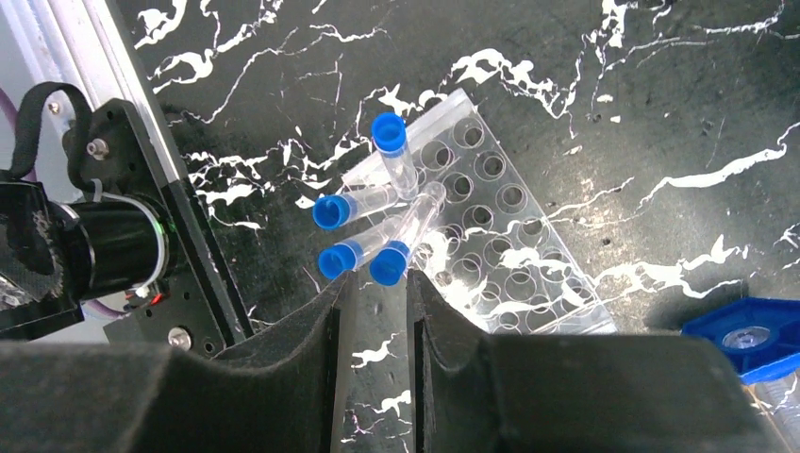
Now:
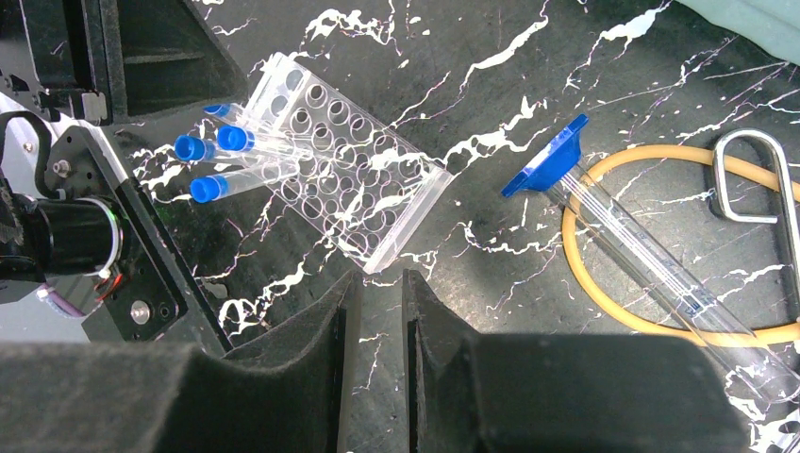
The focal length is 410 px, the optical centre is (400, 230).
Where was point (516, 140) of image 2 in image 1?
[694, 283]
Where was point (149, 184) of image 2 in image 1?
[207, 197]
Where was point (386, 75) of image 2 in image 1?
[548, 157]
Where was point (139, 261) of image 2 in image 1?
[183, 281]
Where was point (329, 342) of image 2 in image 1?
on the gripper
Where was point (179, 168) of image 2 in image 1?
[250, 189]
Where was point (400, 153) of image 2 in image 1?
[542, 256]
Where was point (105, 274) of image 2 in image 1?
[143, 292]
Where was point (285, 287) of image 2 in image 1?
[362, 360]
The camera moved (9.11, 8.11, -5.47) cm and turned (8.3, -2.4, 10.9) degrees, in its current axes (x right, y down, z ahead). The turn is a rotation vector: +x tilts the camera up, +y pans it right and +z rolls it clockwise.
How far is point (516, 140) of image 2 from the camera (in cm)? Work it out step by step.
In image 1: (694, 283)
Lens distortion: small
Corrected for the turn = (694, 283) rotated by (-8.3, 2.4, -10.9) degrees = (738, 285)
Parallax in x = 738 - 516 = 222 px
Pixels from centre = 738 - 400 = 338 px
Depth = (focal length * move right - pixels from centre * move ahead) / parallax = (410 * 9.11 - 338 * (-5.47)) / 222 = (3735.1 - (-1848.86)) / 222 = 5583.96 / 222 = 25.2 cm
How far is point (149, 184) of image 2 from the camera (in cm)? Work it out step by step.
In image 1: (207, 197)
Lens distortion: small
Corrected for the turn = (207, 197) rotated by (-8.3, 2.4, -10.9) degrees = (229, 291)
Parallax in y = 291 - 184 = 107 px
Pixels from centre = 291 - 230 = 61 px
Depth = (focal length * move down - pixels from centre * move ahead) / parallax = (410 * 8.11 - 61 * (-5.47)) / 107 = (3325.1 - (-333.67)) / 107 = 3658.77 / 107 = 34.2 cm
